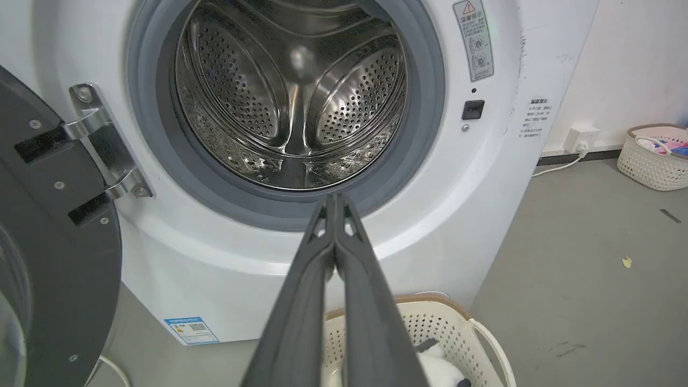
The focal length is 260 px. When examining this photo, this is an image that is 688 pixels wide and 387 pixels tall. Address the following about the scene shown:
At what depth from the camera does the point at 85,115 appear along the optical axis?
0.839 ft

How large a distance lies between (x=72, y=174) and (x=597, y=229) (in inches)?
45.45

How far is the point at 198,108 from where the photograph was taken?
15.38 inches

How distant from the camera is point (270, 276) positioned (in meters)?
0.417

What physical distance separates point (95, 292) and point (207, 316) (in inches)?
9.15

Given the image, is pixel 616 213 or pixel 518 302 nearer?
pixel 518 302

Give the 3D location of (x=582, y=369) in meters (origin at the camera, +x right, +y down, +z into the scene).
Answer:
(0.474, 0.355, 0.477)

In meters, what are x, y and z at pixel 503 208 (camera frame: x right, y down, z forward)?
(0.234, 0.030, 0.370)

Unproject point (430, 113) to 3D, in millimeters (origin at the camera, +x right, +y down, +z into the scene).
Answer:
(103, -84, 295)

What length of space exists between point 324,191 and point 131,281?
33.2cm

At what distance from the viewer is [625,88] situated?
0.857 meters

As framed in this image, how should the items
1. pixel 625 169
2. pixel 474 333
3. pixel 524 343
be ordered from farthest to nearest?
pixel 625 169
pixel 524 343
pixel 474 333

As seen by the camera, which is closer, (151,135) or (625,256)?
(151,135)

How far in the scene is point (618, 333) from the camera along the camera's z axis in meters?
0.521

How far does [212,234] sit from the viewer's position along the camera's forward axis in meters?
0.381

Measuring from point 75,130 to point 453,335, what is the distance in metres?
0.603

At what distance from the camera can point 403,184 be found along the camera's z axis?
1.161 ft

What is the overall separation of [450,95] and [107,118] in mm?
369

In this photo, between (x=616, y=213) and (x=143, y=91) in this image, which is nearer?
(x=143, y=91)

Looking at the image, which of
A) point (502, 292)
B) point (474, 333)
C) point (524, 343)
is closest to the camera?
point (474, 333)

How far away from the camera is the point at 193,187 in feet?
1.083

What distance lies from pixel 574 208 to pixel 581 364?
0.523 meters

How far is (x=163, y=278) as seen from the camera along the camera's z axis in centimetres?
40.1
